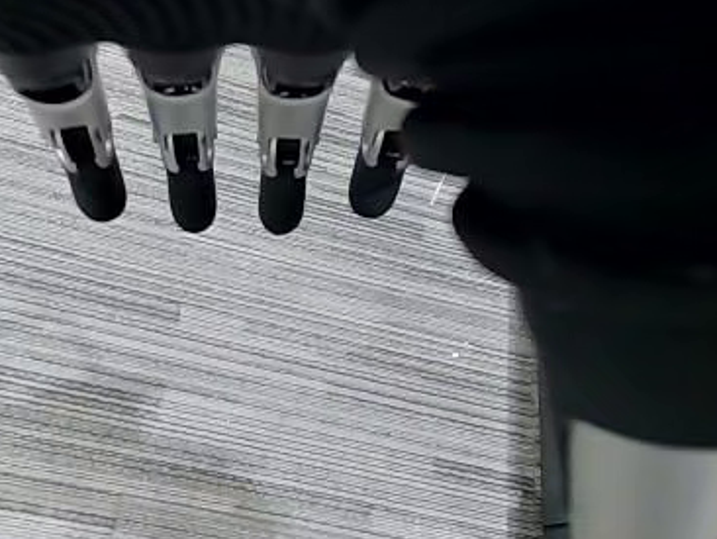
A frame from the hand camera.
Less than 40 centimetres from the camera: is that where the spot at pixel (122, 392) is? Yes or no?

No.

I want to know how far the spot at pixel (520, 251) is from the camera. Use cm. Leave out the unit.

5.2

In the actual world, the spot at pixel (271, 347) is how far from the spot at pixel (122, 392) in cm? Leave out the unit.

17.2

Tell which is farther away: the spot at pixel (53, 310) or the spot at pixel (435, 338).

spot at pixel (435, 338)

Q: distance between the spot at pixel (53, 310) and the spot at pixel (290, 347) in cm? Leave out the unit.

26.2

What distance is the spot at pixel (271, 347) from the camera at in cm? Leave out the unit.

68.6

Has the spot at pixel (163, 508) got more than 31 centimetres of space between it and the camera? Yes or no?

Yes.

